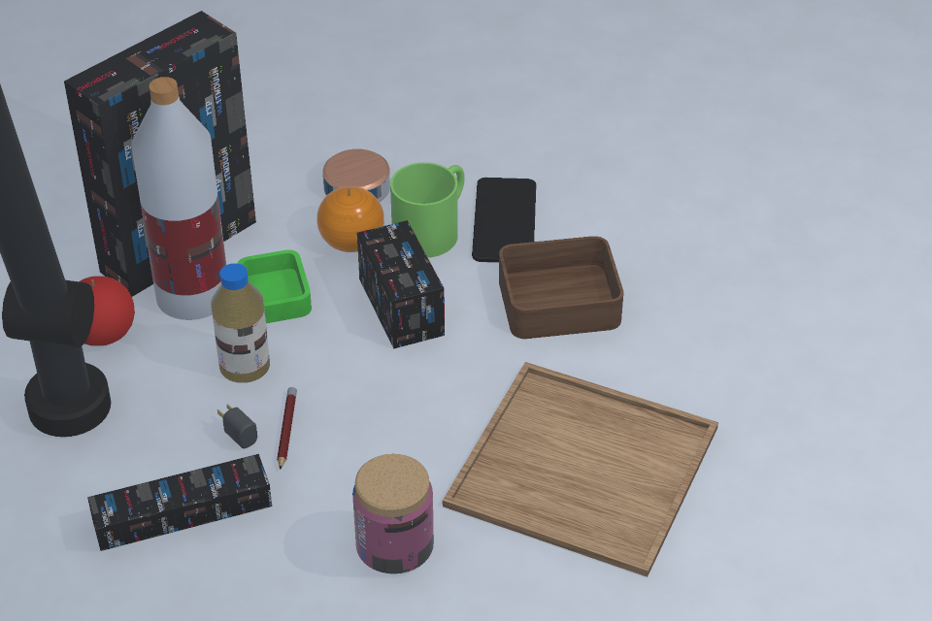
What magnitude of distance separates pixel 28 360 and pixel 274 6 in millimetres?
759

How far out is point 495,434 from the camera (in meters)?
2.01

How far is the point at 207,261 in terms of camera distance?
82.58 inches

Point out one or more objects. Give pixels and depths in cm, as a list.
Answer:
- tray (582, 468): 197.4 cm

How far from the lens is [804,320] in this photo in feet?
7.04

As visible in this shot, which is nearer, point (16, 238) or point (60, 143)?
point (16, 238)

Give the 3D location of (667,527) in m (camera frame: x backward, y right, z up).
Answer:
(-1.904, 0.212, -0.228)

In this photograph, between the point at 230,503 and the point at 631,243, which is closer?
the point at 230,503

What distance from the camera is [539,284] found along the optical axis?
218.8cm

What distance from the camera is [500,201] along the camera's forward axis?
7.522ft

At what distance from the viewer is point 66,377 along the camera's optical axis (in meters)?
1.97

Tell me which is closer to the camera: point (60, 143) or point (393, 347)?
point (393, 347)

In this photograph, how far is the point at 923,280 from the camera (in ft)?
7.21

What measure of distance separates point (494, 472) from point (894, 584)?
1.431ft

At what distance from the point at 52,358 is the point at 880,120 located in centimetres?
114.8

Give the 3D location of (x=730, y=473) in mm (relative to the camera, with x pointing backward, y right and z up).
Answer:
(-1973, 288, -177)

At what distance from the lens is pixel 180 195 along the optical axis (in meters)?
2.02

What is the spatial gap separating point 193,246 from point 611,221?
536 millimetres
